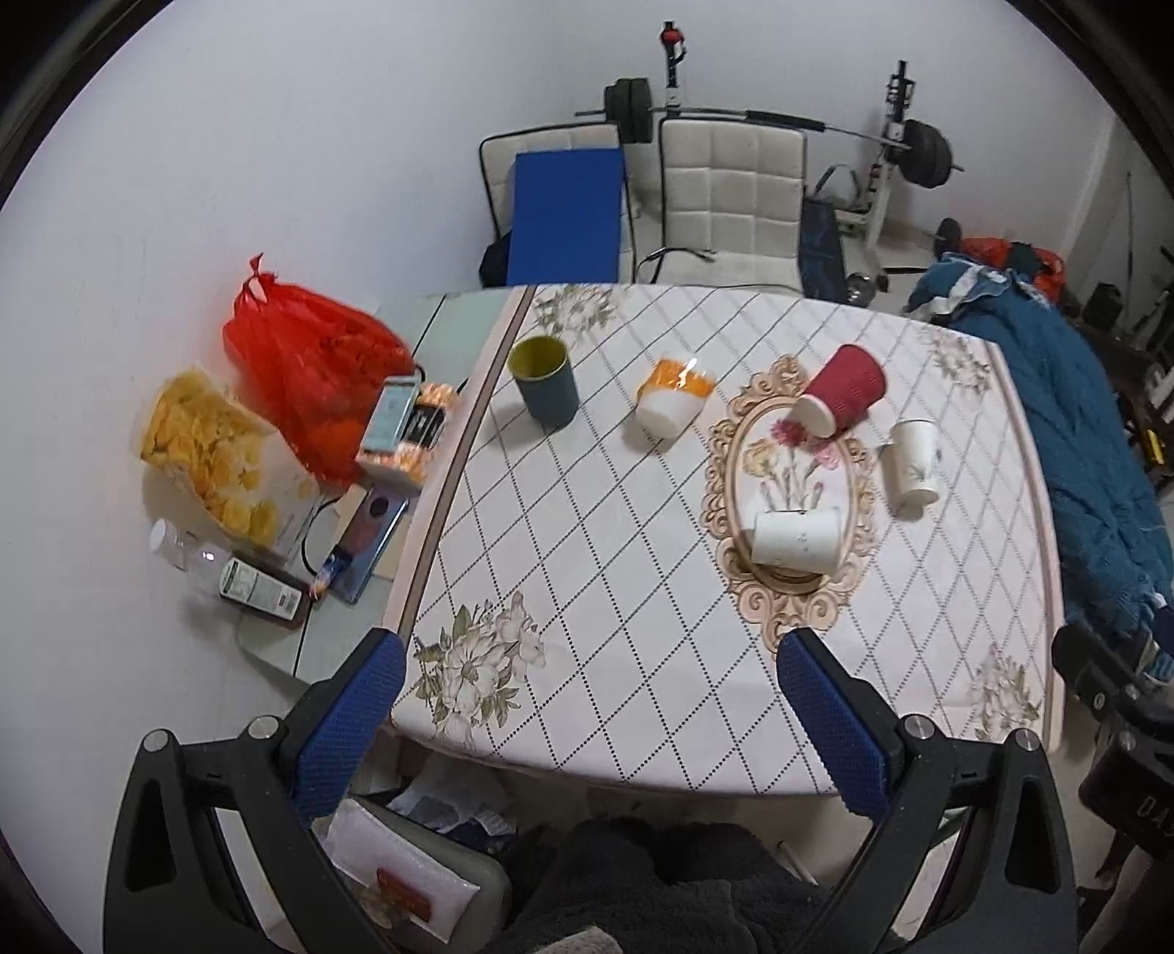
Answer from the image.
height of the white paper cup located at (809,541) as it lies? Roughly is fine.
The white paper cup located at (809,541) stands 3 inches high.
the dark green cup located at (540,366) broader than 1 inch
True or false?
True.
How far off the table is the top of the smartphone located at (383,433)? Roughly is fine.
The top of the smartphone located at (383,433) is 3 inches above the table.
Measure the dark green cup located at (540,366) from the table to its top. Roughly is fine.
The dark green cup located at (540,366) stands 4 inches high.
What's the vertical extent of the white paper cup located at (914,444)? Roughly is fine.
As it sits, the white paper cup located at (914,444) is 3 inches tall.
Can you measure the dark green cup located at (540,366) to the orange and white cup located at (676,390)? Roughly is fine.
The dark green cup located at (540,366) and the orange and white cup located at (676,390) are 6 inches apart.
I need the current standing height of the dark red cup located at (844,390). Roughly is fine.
In this pose, the height of the dark red cup located at (844,390) is 3 inches.
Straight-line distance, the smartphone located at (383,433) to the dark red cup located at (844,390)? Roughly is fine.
Straight-line distance, the smartphone located at (383,433) to the dark red cup located at (844,390): 22 inches.
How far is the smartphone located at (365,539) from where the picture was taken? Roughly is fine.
The distance from the camera to the smartphone located at (365,539) is 21 inches.
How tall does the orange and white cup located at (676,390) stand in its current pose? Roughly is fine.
The orange and white cup located at (676,390) stands 3 inches high.
